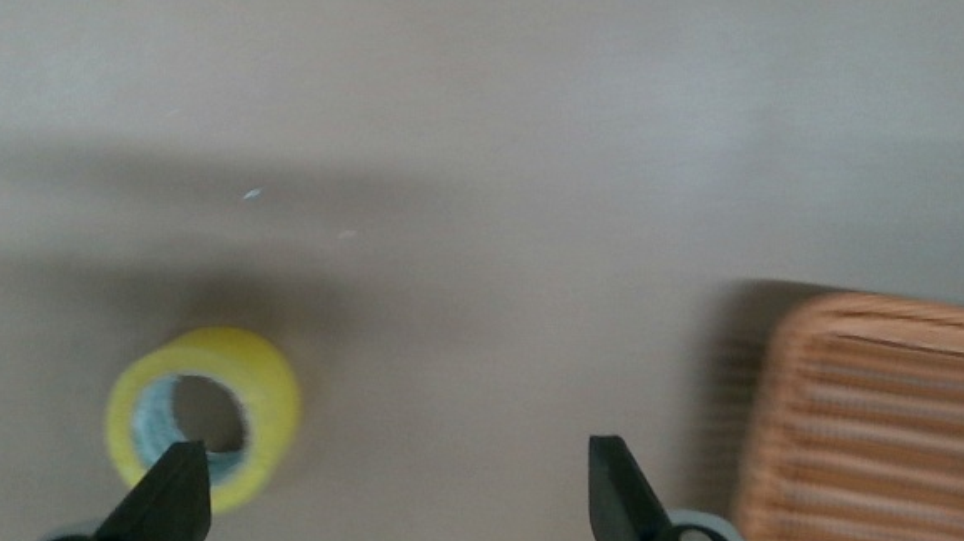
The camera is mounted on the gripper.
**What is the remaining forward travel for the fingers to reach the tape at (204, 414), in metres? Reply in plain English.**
Counting only the direction the gripper points, the tape at (204, 414) is ahead of the jaw tips by 0.26 m.

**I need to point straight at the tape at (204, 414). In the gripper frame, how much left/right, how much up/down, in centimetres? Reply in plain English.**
In the gripper frame, pointing the fingers straight at the tape at (204, 414) calls for a shift of 15 cm to the left and 11 cm down.

